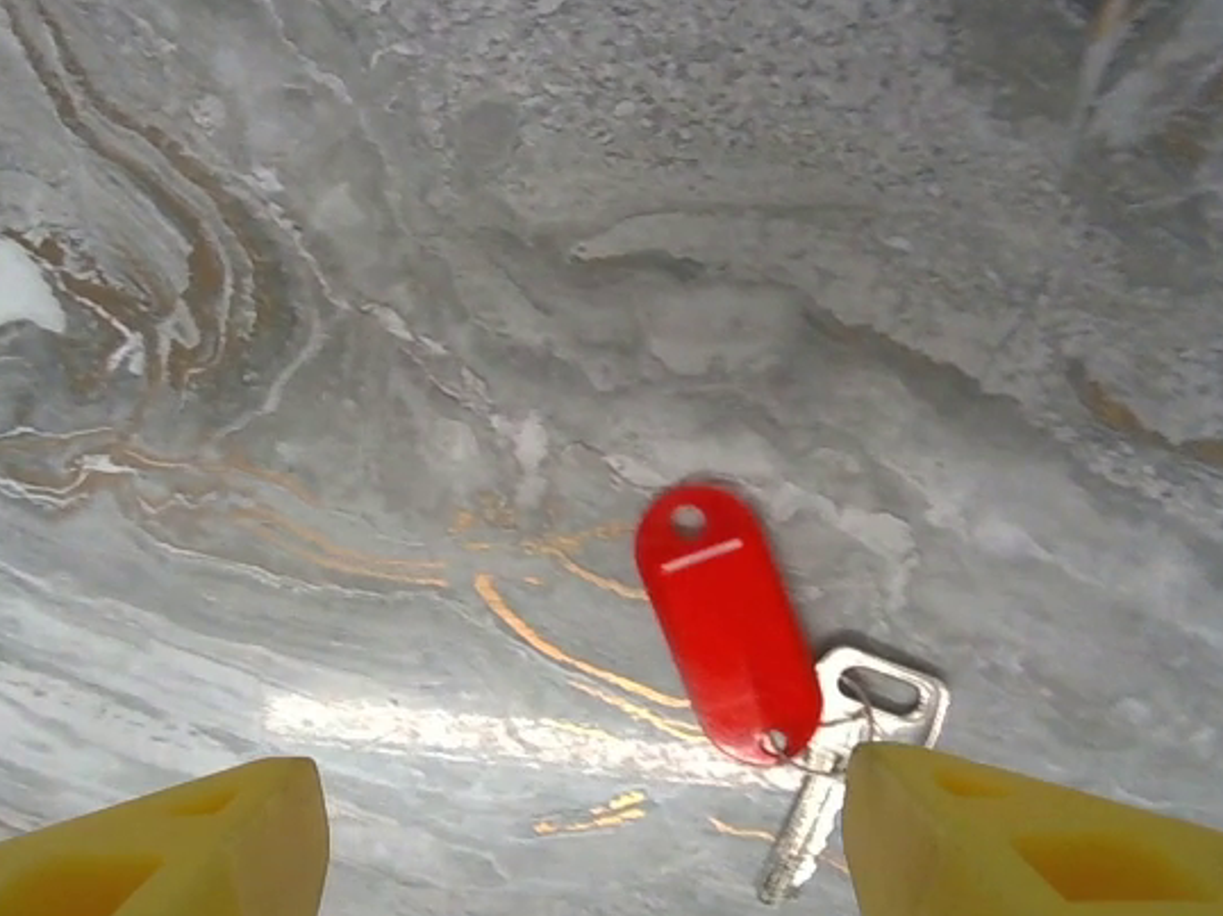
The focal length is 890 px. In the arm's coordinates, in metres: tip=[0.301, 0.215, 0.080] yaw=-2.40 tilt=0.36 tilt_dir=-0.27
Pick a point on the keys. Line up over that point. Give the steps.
Keys: at (764, 669)
Spot straight below the gripper: (650, 611)
Error right in the picture ≈ 0.019 m
Error up in the picture ≈ -0.009 m
Picture right, in the arm's axes = (cos(yaw), sin(yaw)) = (cos(-2.40), sin(-2.40)) = (-0.737, -0.675)
Picture up, in the arm's axes = (-sin(yaw), cos(yaw)) = (0.675, -0.737)
Move = error right × picture right + error up × picture up = 0.019 × (-0.737, -0.675) + (-0.009) × (0.675, -0.737) = (-0.020, -0.006) m
Goal = tip + move = (0.301, 0.215) + (-0.020, -0.006) = (0.281, 0.209) m
Length of the move = √((-0.020)² + (-0.006)²) = 0.021 m
Lined up already (within 0.02 m)? 0.021 ≥ 0.02, so no
